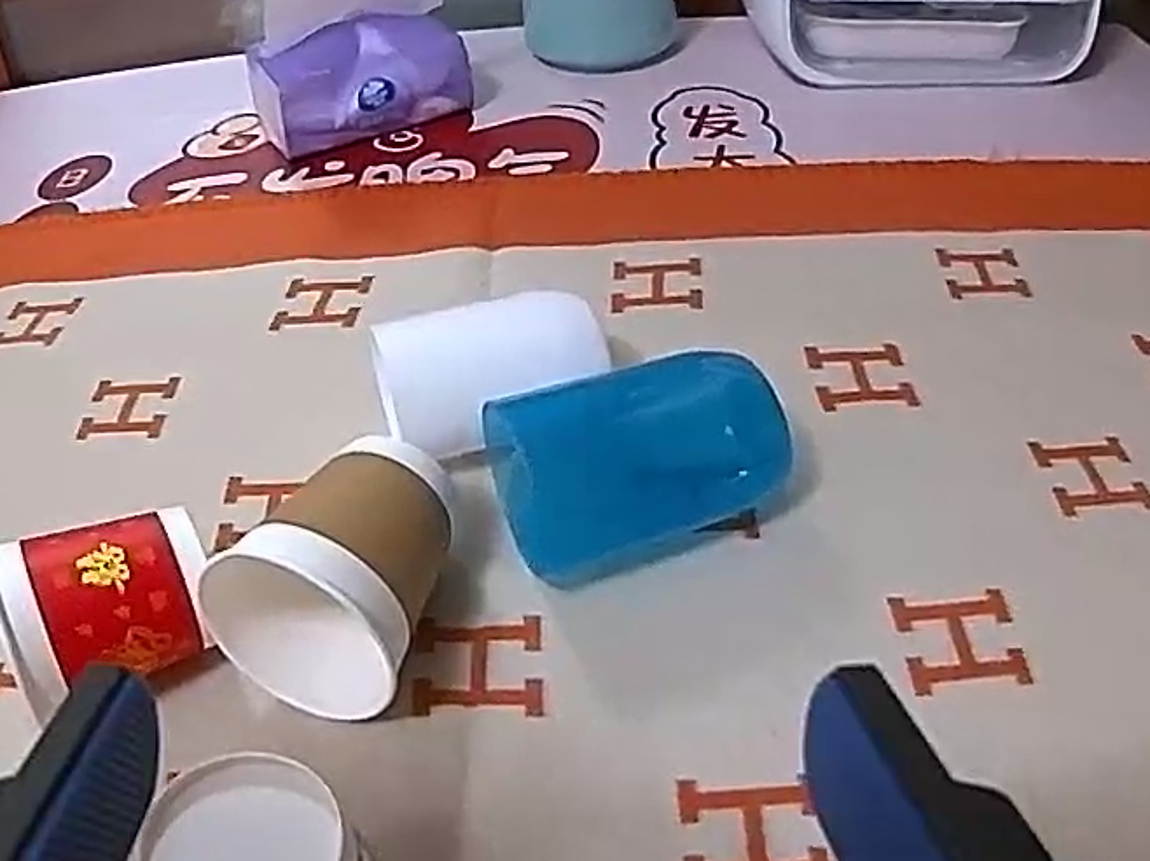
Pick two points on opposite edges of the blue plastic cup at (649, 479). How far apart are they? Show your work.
True span ~ 6.8 cm
Endpoints: (616, 370), (670, 549)
Span in the image = sqrt((670 - 616)**2 + (549 - 370)**2) = 187 px
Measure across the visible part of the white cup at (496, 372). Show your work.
True span ~ 9.2 cm
Endpoints: (382, 398), (607, 348)
Span in the image = sqrt((607 - 382)**2 + (398 - 348)**2) = 230 px
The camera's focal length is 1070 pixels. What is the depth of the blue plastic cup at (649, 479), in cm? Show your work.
Depth = focal length * true span / span in the image = 1070 * 6.8 / 187 = 38.9 cm
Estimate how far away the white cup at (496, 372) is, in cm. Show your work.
Depth = focal length * true span / span in the image = 1070 * 9.2 / 230 = 42.8 cm
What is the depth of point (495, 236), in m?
0.582
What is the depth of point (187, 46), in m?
0.902
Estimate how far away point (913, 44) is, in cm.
66.6
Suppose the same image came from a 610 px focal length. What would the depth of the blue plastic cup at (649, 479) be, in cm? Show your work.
Depth = focal length * true span / span in the image = 610 * 6.8 / 187 = 22.2 cm
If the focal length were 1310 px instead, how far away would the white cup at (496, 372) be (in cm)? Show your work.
Depth = focal length * true span / span in the image = 1310 * 9.2 / 230 = 52.4 cm
